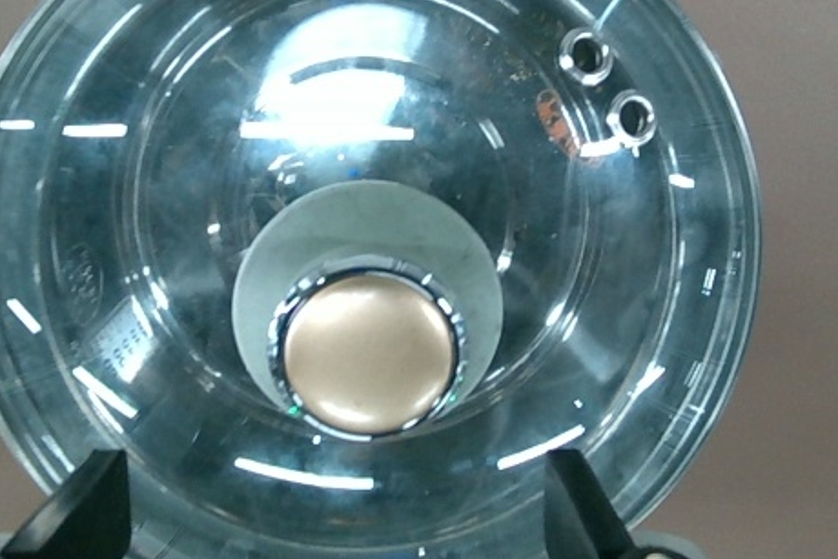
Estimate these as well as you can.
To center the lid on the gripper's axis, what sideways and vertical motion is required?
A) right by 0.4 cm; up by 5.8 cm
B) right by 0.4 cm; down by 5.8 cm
A
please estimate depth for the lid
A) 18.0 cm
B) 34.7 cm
A
